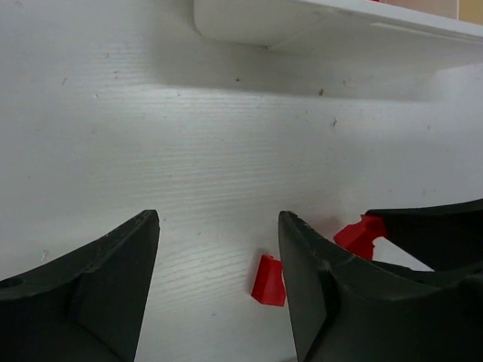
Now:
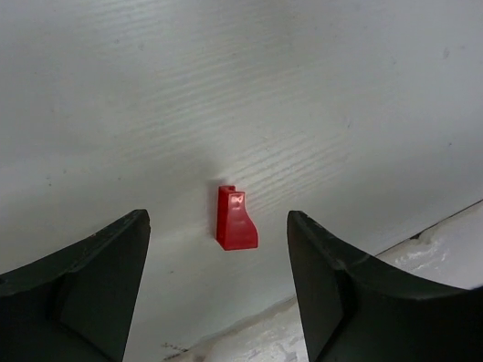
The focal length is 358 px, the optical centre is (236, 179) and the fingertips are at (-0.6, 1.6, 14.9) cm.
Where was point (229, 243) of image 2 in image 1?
[265, 299]
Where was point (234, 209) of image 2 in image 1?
[273, 273]
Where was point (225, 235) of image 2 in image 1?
[261, 292]
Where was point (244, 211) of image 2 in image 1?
[279, 276]
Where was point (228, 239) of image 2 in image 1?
[265, 295]
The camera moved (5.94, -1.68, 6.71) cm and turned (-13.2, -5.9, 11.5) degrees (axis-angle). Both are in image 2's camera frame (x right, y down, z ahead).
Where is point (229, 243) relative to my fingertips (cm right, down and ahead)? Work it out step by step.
Same point in image 1: (265, 299)
Lens distortion: small
Corrected for the turn = (265, 299) rotated by (13.2, 5.9, -11.5) degrees = (315, 203)
Disparity in x = 315 - 229 = 86 px
Pixels from centre = 315 - 236 = 79 px
Depth = (focal length × move right - pixels from centre × move ahead) / disparity = (358 × 5.94 - 79 × 6.71) / 86 = (2126.52 - 530.09) / 86 = 1596.43 / 86 = 18.6 cm
Right of the camera = (x - centre x) × depth / focal length = (229 - 236) × 18.6 / 358 = -0.4 cm
Down from the camera = (y - centre y) × depth / focal length = (243 - 179) × 18.6 / 358 = 3.3 cm
Offset = (right, down, depth) - fingertips = (-0.4, 3.3, 18.6) - (-0.6, 1.6, 14.9) = (0.2, 1.7, 3.7) cm
Is that point where the fingertips would close? no
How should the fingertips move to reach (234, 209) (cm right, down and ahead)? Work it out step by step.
Same point in image 1: (273, 273)
Lens distortion: small
Corrected for the turn = (273, 273) rotated by (13.2, 5.9, -11.5) degrees = (319, 177)
Disparity in x = 319 - 234 = 85 px
Pixels from centre = 319 - 236 = 83 px
Depth = (focal length × move right - pixels from centre × move ahead) / disparity = (358 × 5.94 - 83 × 6.71) / 85 = (2126.52 - 556.93) / 85 = 1569.59 / 85 = 18.5 cm
Right of the camera = (x - centre x) × depth / focal length = (234 - 236) × 18.5 / 358 = -0.1 cm
Down from the camera = (y - centre y) × depth / focal length = (209 - 179) × 18.5 / 358 = 1.6 cm
Offset = (right, down, depth) - fingertips = (-0.1, 1.6, 18.5) - (-0.6, 1.6, 14.9) = (0.5, 0.0, 3.6) cm
Is that point where the fingertips would close? no
